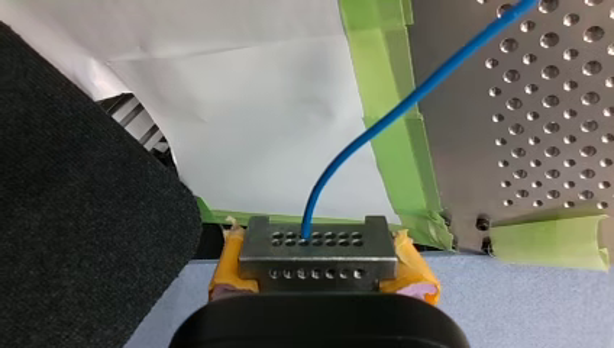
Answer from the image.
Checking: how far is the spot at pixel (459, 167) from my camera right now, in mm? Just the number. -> 322
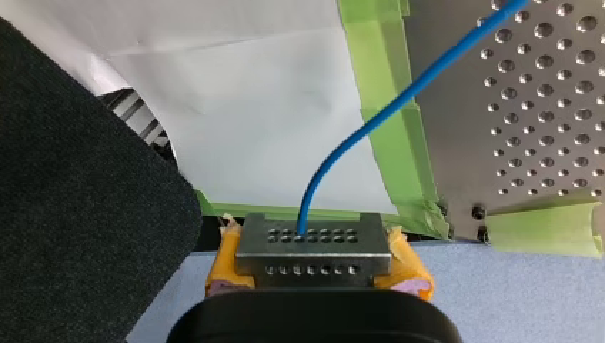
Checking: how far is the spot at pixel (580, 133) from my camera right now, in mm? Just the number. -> 273
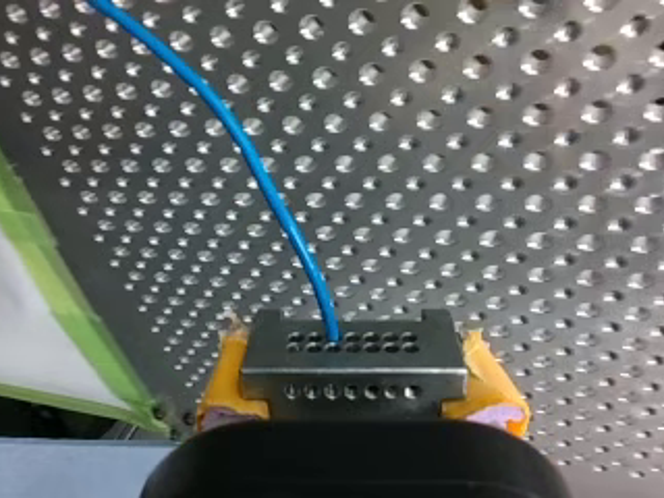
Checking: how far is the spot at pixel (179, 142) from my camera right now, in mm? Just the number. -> 301
